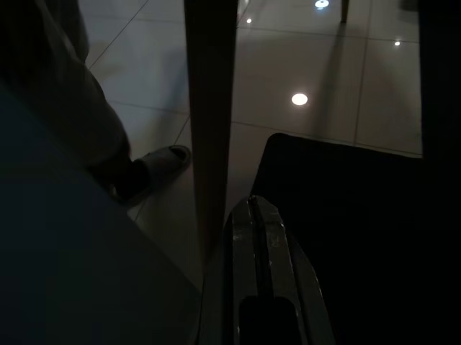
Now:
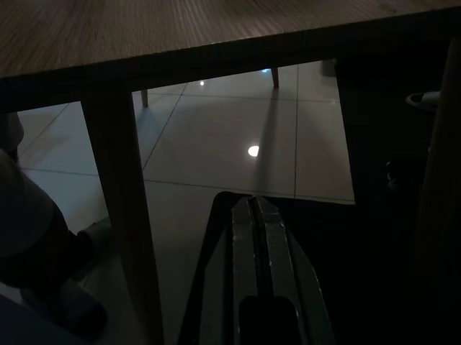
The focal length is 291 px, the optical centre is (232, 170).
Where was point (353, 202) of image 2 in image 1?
[420, 156]
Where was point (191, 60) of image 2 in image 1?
out of view
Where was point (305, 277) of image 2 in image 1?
on the gripper
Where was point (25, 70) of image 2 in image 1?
moved
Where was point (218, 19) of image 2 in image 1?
out of view
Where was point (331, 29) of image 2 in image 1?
out of view
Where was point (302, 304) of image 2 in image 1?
on the gripper
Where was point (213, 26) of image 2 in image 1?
out of view
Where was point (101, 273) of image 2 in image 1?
[155, 201]
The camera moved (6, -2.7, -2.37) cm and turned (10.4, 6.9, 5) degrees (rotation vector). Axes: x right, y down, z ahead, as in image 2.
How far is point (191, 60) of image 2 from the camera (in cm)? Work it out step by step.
Match in image 1: out of view, so can't triangulate
Depth ≈ 15.4 cm
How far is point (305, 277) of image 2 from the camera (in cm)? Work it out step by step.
Match in image 1: it moves with the camera, so can't triangulate
Depth ≈ 7.2 cm
